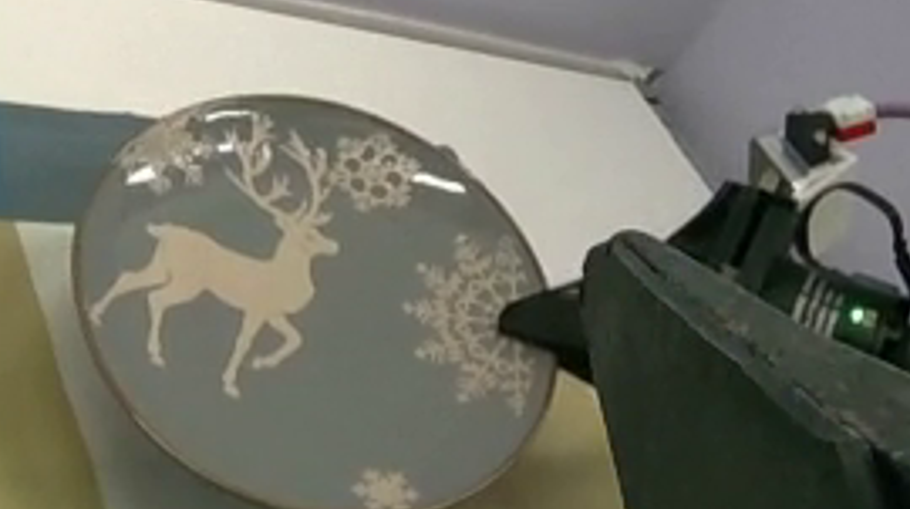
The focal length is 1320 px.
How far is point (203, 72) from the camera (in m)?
0.799
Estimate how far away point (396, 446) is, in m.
0.524
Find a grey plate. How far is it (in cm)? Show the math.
Position in the image: (294, 271)
Opposite edges: (96, 200), (536, 420)
Apparent size = sqrt((536 - 96)**2 + (420 - 200)**2) = 492 px
Actual size ~ 20.3 cm
Distance from the camera = focal length * actual size / apparent size = 1320 * 20.3 / 492 = 54.5 cm
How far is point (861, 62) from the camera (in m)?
0.990
